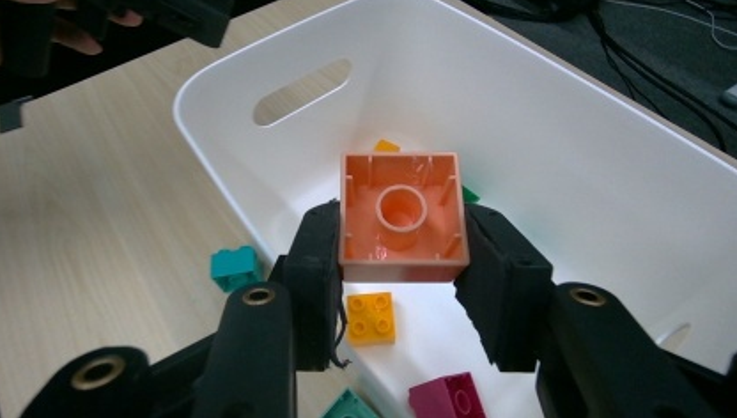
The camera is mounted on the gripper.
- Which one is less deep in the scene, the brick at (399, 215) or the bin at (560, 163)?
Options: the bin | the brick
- the brick
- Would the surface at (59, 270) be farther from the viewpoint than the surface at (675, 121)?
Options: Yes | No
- No
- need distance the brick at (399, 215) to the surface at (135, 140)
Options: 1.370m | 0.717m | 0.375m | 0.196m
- 0.375m
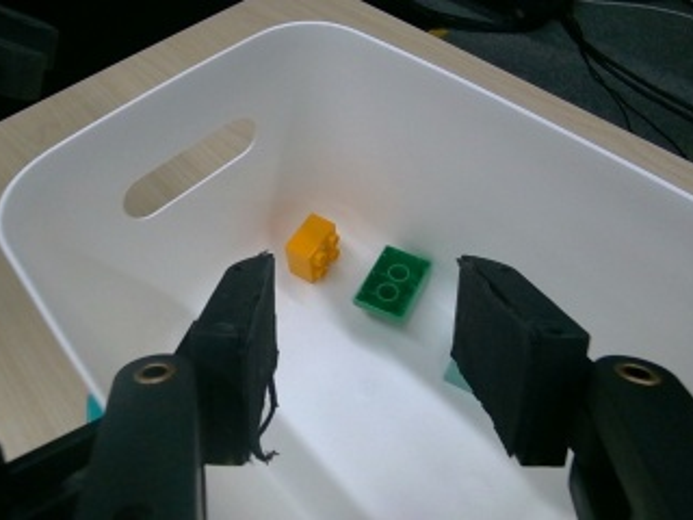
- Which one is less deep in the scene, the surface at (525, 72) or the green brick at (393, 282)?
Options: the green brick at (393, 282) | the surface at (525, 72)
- the green brick at (393, 282)
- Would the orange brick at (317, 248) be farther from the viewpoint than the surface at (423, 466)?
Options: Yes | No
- Yes
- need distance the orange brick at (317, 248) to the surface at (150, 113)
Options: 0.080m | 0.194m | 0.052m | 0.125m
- 0.125m
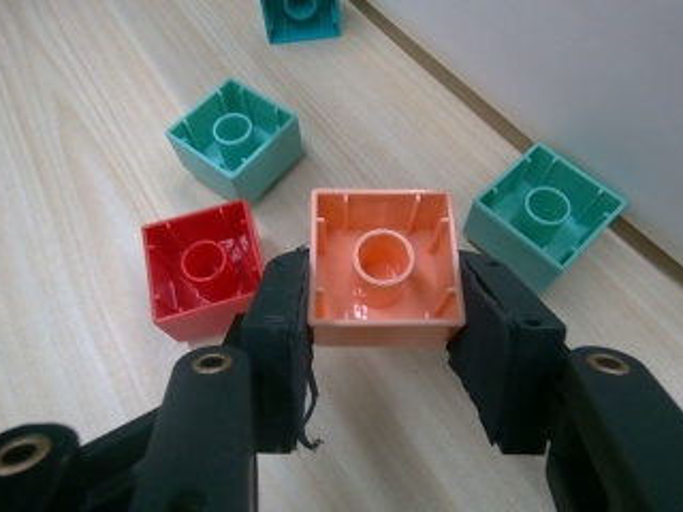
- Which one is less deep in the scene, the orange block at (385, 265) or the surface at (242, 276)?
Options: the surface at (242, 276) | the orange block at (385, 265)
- the orange block at (385, 265)
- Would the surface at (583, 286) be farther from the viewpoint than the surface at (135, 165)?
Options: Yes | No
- No
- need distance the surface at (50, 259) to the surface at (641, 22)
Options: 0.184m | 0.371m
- 0.184m
